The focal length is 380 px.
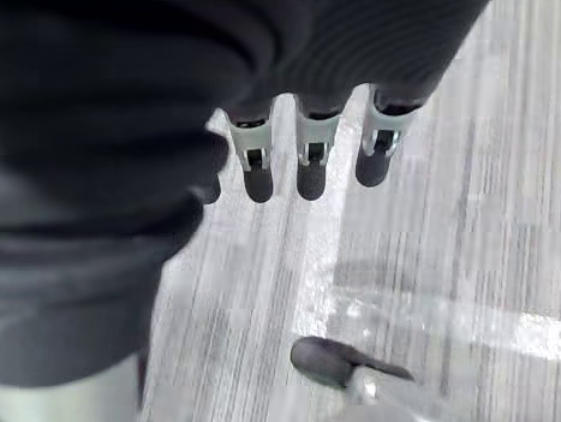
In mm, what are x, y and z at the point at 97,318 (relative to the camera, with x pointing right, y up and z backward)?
(-33, -19, -65)

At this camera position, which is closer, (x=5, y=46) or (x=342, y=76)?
(x=5, y=46)

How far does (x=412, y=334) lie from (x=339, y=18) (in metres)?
0.635

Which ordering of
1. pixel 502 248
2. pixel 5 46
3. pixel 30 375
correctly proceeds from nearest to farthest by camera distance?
1. pixel 5 46
2. pixel 30 375
3. pixel 502 248

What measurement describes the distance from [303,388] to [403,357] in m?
0.173

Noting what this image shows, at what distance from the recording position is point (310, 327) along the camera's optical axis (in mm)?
656

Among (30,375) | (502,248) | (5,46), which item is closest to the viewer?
(5,46)

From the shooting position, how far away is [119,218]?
0.058 metres

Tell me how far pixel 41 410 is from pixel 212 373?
0.667 meters

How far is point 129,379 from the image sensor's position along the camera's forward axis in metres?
0.081

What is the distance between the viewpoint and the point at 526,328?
593 millimetres

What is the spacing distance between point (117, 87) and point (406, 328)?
0.651 meters

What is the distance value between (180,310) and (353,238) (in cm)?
35.4

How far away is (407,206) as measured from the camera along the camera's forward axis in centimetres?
66.6

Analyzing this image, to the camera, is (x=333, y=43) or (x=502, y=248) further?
(x=502, y=248)

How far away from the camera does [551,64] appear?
2.202ft

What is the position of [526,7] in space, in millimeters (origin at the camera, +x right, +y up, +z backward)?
(417, 345, -699)

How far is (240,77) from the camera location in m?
0.065

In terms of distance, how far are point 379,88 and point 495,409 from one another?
0.651 m

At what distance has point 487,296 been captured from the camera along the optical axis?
0.612 m

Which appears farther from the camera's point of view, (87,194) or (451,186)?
(451,186)

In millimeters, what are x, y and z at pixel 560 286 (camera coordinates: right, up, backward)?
(417, -114, -597)

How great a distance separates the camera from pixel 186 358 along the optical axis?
0.691 meters
